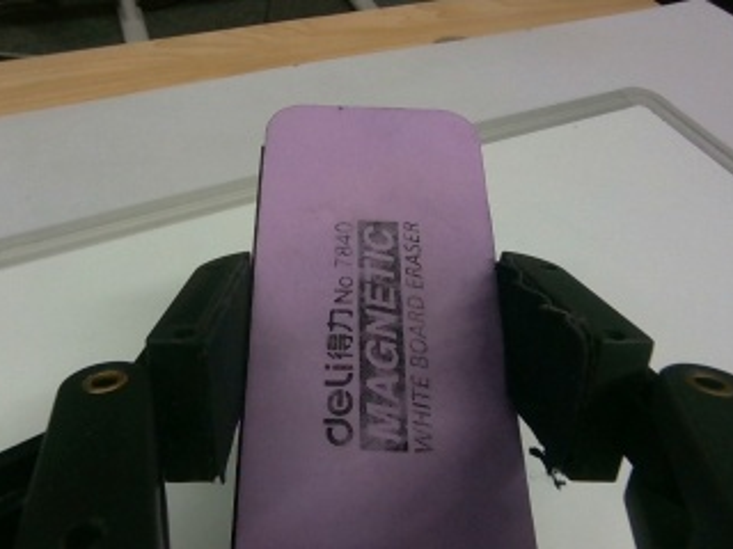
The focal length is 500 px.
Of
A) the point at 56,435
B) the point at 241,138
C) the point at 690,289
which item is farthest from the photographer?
the point at 241,138

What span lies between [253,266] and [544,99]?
1.046 ft

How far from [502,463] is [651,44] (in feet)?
1.480

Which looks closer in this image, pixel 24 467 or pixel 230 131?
pixel 24 467

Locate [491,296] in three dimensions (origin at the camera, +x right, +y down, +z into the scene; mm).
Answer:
(23, 4, 93)

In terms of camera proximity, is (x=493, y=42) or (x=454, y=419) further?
(x=493, y=42)

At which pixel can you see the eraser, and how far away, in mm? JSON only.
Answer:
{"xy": [381, 344], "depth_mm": 86}

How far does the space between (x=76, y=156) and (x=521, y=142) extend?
0.843 ft

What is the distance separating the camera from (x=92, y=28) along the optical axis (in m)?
1.420

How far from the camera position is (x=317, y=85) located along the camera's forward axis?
13.02 inches

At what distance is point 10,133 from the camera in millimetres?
270

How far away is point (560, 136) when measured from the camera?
313 millimetres

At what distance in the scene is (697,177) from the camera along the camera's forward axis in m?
0.307

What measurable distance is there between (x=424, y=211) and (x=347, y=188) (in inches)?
0.63

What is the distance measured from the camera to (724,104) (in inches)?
14.76

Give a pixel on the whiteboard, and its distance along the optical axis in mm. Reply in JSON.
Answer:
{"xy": [644, 250], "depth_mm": 265}

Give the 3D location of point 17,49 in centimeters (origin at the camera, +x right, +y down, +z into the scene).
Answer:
(-99.0, -64.0, 132.4)

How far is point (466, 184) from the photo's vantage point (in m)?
0.102

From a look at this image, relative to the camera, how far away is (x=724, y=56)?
16.52 inches
